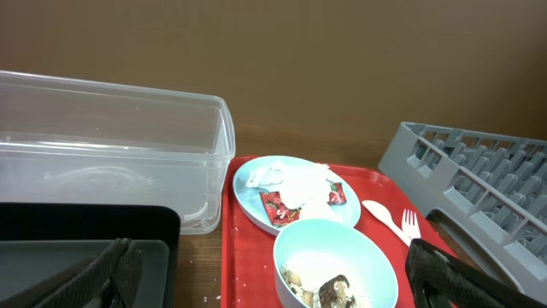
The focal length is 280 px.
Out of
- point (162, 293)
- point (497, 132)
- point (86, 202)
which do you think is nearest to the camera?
point (162, 293)

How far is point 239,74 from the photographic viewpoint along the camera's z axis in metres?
0.570

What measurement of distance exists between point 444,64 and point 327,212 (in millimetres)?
499

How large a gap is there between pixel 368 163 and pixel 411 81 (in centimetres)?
23.2

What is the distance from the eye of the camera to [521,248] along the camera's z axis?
1.040 ft

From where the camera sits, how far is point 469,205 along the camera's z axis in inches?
14.97

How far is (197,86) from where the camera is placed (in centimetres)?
57.0

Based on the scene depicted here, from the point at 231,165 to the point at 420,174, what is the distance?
12.29 inches

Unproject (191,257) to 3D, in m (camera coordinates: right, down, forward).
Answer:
(-0.086, 0.107, 0.291)

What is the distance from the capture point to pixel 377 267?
278 mm

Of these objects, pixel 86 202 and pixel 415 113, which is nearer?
pixel 86 202

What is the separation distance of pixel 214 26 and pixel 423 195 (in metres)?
0.473

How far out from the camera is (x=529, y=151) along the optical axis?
2.099 ft

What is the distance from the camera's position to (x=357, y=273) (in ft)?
0.947

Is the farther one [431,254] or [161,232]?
[161,232]

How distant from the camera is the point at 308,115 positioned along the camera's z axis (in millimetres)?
641

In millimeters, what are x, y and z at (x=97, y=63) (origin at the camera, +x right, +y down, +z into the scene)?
(-333, -172, 519)

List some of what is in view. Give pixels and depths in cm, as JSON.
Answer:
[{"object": "plate", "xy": [249, 198], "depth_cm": 37.3}, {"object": "scrap bowl", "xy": [337, 267], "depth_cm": 29.9}]
